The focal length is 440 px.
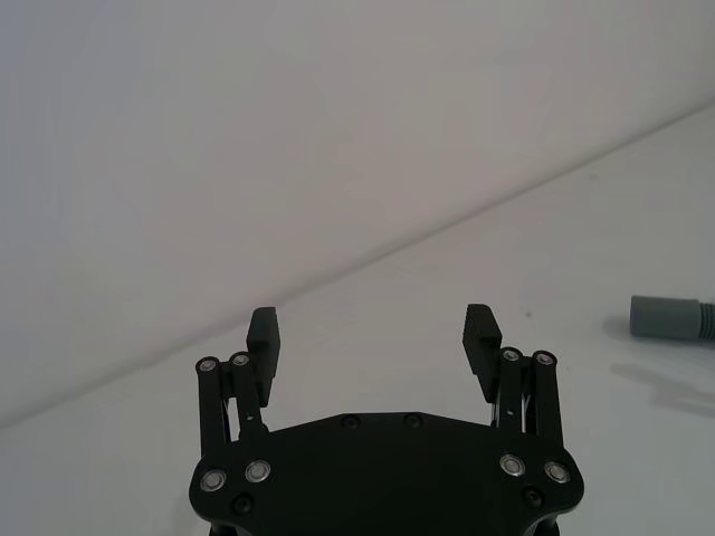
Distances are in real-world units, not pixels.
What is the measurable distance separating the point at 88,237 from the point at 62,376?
10.8cm

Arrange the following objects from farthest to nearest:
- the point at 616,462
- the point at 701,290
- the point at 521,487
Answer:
1. the point at 701,290
2. the point at 616,462
3. the point at 521,487

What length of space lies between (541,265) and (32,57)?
0.408 metres

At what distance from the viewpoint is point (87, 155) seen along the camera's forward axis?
27.3 cm

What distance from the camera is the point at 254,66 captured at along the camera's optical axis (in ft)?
1.010

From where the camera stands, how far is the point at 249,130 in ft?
1.066

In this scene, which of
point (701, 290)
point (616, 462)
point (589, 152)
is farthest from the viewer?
point (589, 152)

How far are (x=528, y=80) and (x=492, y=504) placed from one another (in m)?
0.474

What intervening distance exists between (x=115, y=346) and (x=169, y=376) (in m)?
0.047

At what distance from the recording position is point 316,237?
15.78 inches

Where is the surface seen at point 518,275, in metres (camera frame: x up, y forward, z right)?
(-0.005, 0.403, 0.149)

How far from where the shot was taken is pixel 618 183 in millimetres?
522

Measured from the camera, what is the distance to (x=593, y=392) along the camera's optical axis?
28.6cm

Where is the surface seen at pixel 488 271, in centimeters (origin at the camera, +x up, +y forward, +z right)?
(-0.2, 41.2, 12.4)

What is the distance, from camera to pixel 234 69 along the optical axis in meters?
0.301

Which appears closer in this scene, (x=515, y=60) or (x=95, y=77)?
(x=95, y=77)

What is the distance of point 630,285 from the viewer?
0.375m

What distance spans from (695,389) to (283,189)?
323mm

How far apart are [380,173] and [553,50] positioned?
0.237 metres

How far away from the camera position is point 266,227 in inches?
14.44

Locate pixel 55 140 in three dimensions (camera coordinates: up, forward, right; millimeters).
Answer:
(78, 260, -180)

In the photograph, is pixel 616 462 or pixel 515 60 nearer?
pixel 616 462

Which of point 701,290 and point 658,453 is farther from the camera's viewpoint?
point 701,290
